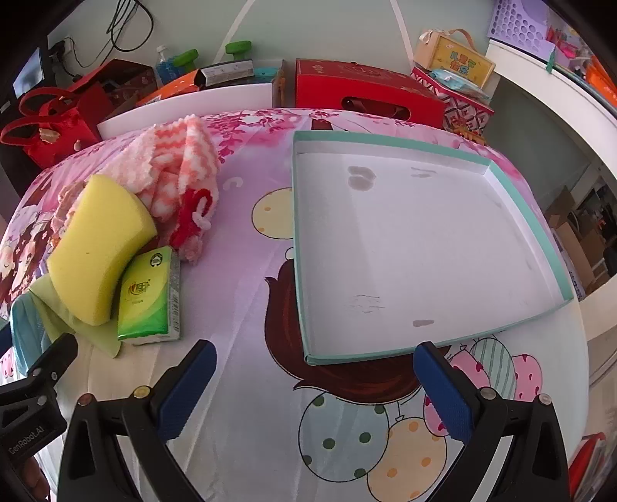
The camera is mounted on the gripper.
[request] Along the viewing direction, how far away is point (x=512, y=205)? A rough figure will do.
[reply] 23 centimetres.
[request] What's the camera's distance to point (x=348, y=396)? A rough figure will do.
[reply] 13 centimetres.
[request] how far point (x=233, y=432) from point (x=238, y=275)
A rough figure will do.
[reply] 11 centimetres.
